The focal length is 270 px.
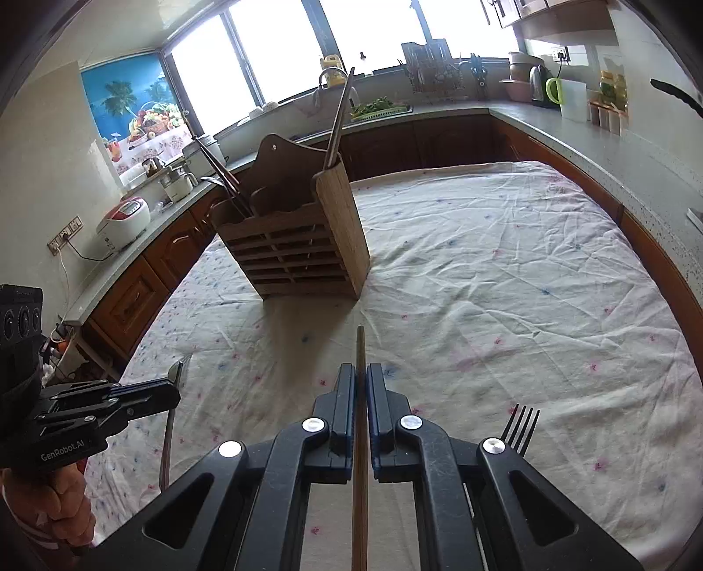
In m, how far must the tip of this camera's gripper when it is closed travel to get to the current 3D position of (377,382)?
0.028

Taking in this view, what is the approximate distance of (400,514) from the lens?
134 mm

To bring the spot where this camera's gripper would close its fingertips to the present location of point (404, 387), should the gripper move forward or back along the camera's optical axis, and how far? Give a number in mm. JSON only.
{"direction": "forward", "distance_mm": 75}

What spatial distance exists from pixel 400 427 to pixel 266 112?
2.087 meters

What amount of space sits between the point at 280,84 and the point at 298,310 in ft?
6.797

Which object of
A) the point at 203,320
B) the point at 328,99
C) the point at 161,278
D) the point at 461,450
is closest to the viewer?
the point at 461,450

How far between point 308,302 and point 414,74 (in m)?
1.497

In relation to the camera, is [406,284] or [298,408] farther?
[406,284]

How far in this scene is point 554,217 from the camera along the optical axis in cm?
29.3

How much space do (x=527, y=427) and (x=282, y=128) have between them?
203.0 centimetres

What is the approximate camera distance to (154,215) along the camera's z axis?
4.088ft

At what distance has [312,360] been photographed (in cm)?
24.9

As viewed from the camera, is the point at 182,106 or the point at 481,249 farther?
the point at 182,106

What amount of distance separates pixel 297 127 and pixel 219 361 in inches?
70.84

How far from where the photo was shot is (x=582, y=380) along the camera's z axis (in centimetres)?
15.0

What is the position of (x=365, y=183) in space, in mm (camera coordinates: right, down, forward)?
(17, -234, 506)

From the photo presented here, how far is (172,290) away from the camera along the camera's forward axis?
1023 mm

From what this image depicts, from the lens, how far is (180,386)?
27.0cm

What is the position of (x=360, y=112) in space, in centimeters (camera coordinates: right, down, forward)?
(1.9, -96.3, 114.0)

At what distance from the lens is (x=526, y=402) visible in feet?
0.526

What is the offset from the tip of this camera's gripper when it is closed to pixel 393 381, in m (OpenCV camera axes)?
(0.028, 0.029, 0.081)

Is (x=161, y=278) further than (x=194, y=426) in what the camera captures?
Yes

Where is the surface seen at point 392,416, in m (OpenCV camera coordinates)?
(0.012, 0.039, 0.085)

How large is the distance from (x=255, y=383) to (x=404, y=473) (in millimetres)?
215

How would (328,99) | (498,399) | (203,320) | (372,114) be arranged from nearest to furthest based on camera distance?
(498,399), (203,320), (372,114), (328,99)

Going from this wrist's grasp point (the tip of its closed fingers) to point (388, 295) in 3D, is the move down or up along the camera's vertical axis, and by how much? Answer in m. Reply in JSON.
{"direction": "up", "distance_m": 0.042}

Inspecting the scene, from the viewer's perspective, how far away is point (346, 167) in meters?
1.212
